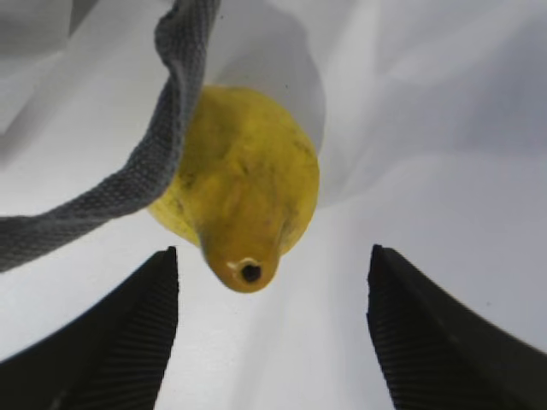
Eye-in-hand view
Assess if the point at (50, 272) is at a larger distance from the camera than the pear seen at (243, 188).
yes
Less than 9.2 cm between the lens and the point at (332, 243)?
no
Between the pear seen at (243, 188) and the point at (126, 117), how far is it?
98 mm
